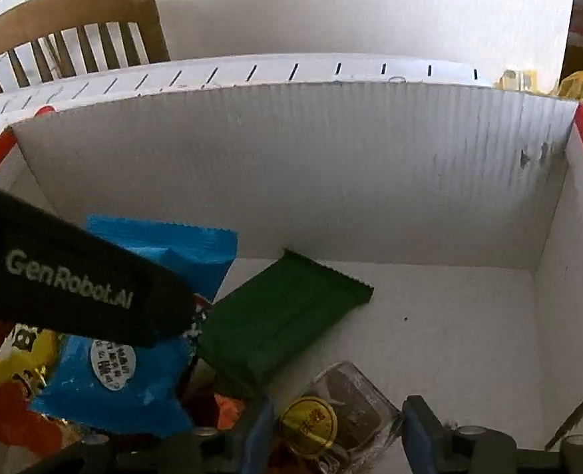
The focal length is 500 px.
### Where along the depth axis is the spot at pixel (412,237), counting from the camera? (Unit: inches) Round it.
Maybe 9 in.

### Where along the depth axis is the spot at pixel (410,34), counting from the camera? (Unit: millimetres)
1026 mm.

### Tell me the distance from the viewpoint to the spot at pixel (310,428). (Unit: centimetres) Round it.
13 cm or so.

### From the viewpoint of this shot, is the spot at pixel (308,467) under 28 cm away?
Yes.

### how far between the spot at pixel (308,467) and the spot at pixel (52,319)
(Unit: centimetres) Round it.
Estimated: 8 cm.

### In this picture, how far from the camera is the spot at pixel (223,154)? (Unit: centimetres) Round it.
About 23 cm.

